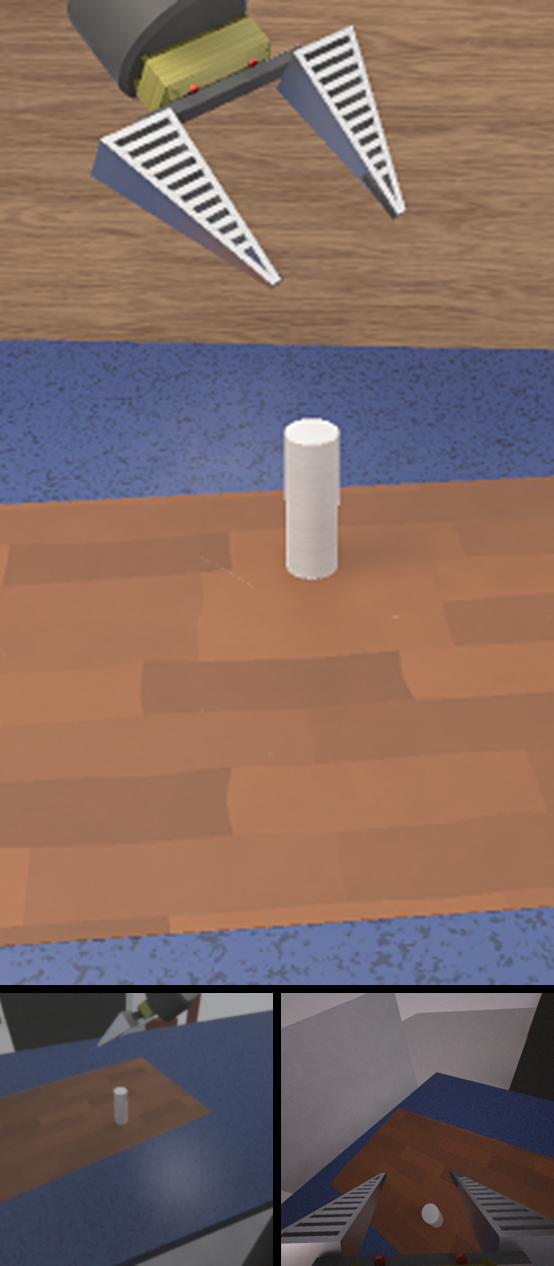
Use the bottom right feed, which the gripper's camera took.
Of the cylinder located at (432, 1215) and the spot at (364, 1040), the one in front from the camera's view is the cylinder located at (432, 1215).
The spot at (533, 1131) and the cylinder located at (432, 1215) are 33.2cm apart.
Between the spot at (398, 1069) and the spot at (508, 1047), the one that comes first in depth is the spot at (398, 1069).
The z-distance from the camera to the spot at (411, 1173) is 35.3cm.
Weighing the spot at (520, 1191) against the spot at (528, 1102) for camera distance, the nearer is the spot at (520, 1191).
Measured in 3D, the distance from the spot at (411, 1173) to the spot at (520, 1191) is 23.5cm.
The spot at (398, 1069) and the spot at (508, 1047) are 245.6cm apart.
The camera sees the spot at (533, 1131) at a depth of 35.2cm.
